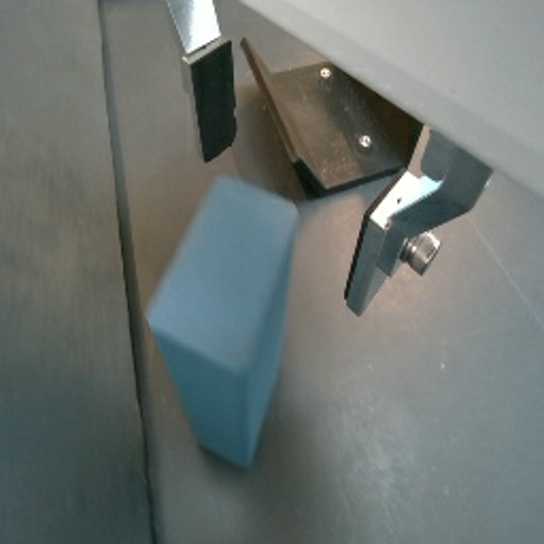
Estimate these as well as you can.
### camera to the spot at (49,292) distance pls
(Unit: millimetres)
Depth: 166 millimetres.

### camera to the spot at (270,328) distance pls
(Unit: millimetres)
Depth: 115 millimetres.

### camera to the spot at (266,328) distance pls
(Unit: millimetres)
Depth: 103 millimetres.

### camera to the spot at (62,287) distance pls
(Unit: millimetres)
Depth: 172 millimetres.

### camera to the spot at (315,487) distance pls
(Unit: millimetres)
Depth: 168 millimetres.

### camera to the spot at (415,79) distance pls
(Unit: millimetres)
Depth: 64 millimetres.

